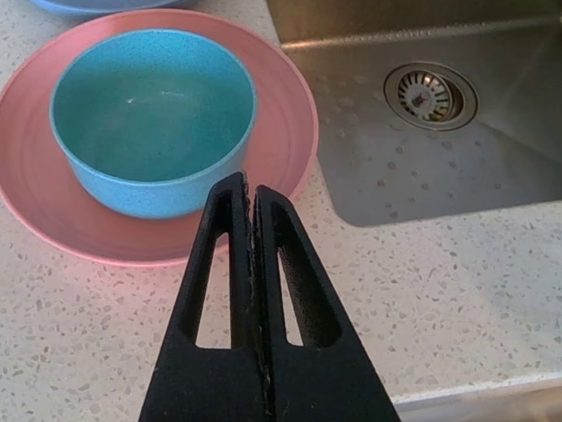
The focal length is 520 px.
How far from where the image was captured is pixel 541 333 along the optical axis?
304mm

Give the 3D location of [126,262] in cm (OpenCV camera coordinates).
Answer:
(-8.0, 2.7, 26.0)

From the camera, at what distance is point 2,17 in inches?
14.80

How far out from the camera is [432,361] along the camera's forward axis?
0.285 meters

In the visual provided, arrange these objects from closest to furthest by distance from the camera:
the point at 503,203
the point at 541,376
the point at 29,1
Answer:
the point at 541,376, the point at 29,1, the point at 503,203

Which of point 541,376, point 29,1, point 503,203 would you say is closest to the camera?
point 541,376

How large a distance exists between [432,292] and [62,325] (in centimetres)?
20.5

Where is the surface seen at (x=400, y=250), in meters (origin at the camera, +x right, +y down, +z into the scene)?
(0.068, 0.023, 0.319)

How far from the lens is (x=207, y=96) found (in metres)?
0.321

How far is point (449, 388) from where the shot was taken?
279 mm

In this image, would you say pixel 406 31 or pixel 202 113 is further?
pixel 406 31

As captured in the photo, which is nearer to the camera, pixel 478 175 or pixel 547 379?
pixel 547 379

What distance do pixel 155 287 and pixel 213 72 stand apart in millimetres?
132

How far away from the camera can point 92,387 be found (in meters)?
0.252

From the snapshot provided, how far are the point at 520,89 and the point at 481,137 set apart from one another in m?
0.107

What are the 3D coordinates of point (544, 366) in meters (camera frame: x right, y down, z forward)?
(0.135, 0.081, 0.294)

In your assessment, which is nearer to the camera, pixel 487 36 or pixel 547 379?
pixel 547 379

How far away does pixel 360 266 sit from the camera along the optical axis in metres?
0.309

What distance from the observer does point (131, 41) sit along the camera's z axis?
305 millimetres

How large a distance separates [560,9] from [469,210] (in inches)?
14.66

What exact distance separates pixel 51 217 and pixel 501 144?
56.5 centimetres

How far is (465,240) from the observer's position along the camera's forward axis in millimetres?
328

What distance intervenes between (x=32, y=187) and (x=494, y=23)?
2.313ft
